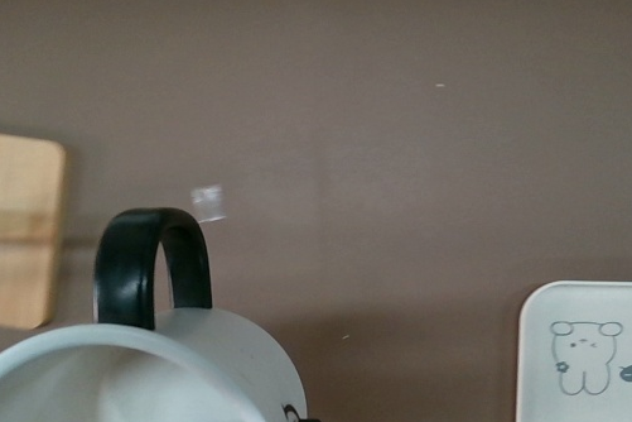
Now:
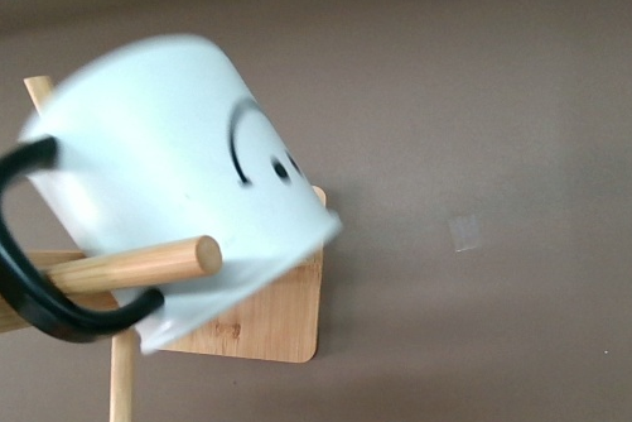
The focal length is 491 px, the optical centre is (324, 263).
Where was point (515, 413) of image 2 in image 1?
hidden
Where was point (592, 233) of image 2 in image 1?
[339, 213]
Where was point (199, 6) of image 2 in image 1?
out of view
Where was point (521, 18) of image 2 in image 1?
out of view
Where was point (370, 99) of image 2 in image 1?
[120, 53]
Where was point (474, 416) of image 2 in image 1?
hidden
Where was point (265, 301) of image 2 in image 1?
out of view
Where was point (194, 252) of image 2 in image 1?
out of view
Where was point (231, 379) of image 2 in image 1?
out of view
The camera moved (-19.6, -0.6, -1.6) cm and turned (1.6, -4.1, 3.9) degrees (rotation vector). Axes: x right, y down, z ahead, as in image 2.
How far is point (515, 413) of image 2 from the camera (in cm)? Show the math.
Same point in image 1: hidden, so can't triangulate
Depth ≈ 43.7 cm
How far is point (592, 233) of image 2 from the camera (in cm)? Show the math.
Same point in image 1: (339, 213)
Lens distortion: small
Corrected for the turn = (339, 213) rotated by (-1.6, 4.1, -3.9) degrees = (371, 225)
Parallax in x = 371 − 592 = -221 px
Pixels from centre = 371 − 324 = 47 px
Depth = (focal length × move right − pixels from centre × move ahead) / parallax = (491 × (-19.6) − 47 × (-1.6)) / (-221) = (-9623.6 − (-75.2)) / (-221) = -9548.4 / (-221) = 43.2 cm
